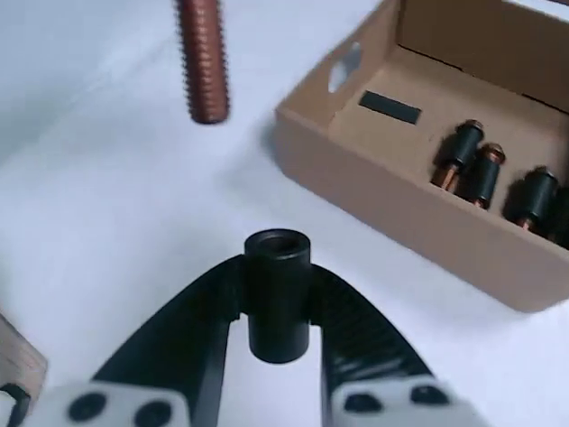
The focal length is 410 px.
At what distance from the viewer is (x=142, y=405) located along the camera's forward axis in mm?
74

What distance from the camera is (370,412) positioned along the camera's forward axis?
7.4cm

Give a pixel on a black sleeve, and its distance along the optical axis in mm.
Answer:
(277, 312), 128 mm

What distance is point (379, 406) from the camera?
7.5 centimetres

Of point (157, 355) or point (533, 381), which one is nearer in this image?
point (157, 355)

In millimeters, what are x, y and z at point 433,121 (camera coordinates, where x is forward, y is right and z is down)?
(320, 118, -73)

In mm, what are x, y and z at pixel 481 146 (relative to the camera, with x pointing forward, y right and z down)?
(303, 147, -50)

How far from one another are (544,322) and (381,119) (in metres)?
0.180

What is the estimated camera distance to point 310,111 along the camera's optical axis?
0.286m

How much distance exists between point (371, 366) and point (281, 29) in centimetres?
36.9

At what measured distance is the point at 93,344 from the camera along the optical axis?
24.2 centimetres

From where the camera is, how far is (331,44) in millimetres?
376

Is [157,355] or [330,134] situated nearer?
[157,355]

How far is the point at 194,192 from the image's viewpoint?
0.296 meters

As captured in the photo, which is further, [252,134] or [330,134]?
[252,134]

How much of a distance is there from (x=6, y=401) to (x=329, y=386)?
22.1 centimetres

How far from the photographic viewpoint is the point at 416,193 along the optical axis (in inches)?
8.82
